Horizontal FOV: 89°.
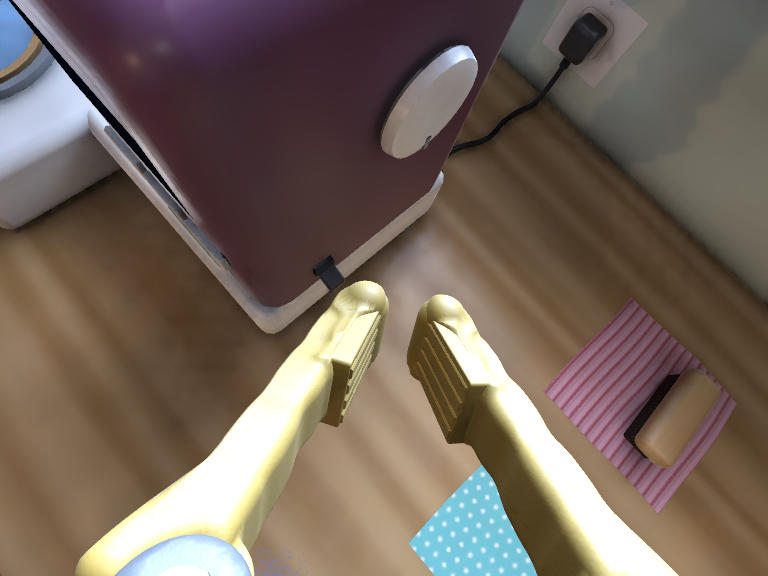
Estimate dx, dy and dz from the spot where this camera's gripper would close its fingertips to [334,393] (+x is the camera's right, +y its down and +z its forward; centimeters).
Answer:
(-1.7, 1.4, -3.7)

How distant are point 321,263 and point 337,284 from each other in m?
0.019

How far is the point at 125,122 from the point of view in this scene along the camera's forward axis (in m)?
0.110

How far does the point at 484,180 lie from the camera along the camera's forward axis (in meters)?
0.434

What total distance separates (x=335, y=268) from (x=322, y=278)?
12 millimetres

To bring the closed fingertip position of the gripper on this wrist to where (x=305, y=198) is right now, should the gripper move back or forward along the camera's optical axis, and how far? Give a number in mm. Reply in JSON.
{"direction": "forward", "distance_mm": 42}

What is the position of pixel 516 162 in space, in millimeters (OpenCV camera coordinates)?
(151, -143, 447)

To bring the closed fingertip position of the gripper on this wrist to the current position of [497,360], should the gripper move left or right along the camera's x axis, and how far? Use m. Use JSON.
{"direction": "right", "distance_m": 0.027}

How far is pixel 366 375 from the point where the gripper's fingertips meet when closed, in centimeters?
23.4

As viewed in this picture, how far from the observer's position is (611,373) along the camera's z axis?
391 mm

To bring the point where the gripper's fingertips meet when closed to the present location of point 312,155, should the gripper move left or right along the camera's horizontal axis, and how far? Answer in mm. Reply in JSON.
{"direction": "left", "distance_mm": 32}

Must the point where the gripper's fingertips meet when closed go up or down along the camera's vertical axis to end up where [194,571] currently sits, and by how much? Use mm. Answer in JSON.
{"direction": "down", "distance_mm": 23}

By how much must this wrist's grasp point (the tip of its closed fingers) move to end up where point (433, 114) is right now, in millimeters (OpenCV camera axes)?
(18, -91, 42)

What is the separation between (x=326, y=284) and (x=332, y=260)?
18mm

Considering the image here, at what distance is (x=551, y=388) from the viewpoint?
14.91 inches

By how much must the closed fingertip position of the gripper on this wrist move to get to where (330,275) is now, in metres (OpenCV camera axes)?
(-0.042, -0.021, 0.142)

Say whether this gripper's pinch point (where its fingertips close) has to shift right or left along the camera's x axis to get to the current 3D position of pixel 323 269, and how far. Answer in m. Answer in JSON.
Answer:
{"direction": "left", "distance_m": 0.047}

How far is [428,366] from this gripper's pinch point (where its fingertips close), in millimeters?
21

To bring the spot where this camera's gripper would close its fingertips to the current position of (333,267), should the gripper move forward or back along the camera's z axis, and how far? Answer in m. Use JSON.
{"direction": "forward", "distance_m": 0.142}

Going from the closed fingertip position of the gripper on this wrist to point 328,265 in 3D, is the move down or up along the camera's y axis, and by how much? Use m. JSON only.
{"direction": "up", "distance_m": 0.028}
